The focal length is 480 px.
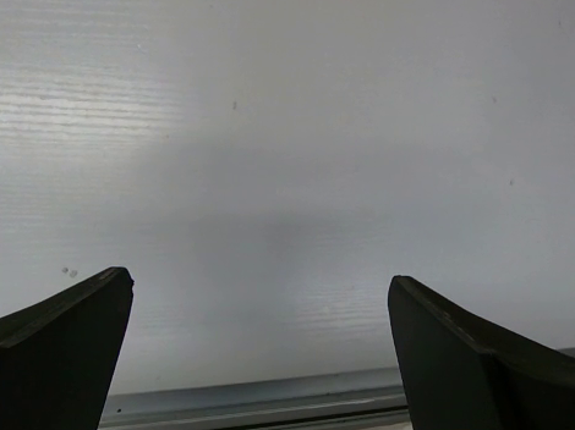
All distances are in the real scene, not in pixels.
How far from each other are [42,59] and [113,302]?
194 millimetres

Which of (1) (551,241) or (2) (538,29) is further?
(1) (551,241)

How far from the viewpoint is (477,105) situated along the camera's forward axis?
13.42 inches

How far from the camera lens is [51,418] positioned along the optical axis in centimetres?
9.8

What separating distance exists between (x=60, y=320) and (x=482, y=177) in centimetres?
31.6

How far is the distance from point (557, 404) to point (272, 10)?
0.925 ft

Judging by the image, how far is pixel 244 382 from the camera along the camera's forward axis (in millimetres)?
323

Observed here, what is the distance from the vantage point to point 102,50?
274 mm

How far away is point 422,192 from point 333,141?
75mm

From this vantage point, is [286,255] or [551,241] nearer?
[286,255]

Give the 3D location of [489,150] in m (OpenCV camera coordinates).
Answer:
(0.145, -0.046, 0.348)

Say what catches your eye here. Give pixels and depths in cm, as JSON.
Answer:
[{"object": "metal rail", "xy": [253, 408], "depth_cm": 33.0}]

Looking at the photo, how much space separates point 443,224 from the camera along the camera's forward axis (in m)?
0.346

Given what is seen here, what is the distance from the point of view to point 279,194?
312mm

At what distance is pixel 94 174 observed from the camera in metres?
0.281

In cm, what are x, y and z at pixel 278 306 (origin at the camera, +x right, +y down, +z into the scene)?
(-0.6, 6.1, 32.2)

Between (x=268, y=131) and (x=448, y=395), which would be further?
(x=268, y=131)

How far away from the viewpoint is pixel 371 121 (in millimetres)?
322
